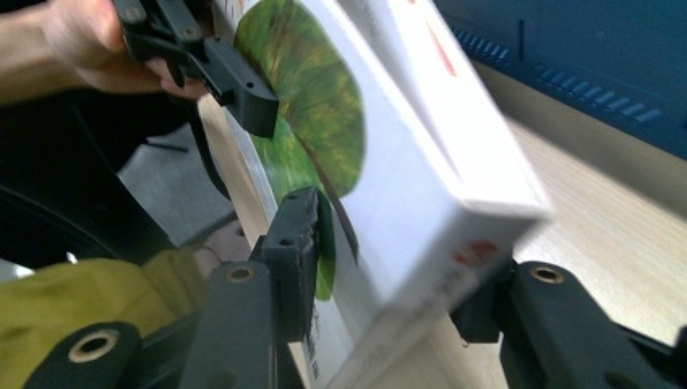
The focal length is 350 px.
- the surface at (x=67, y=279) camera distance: 0.266 m
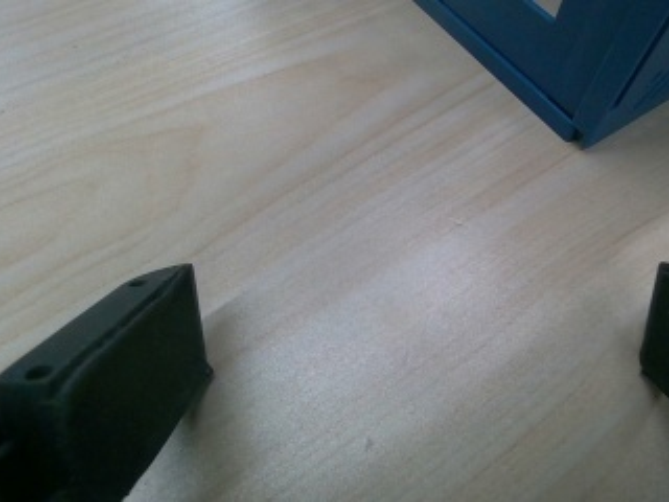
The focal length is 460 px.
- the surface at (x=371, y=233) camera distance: 0.111 m
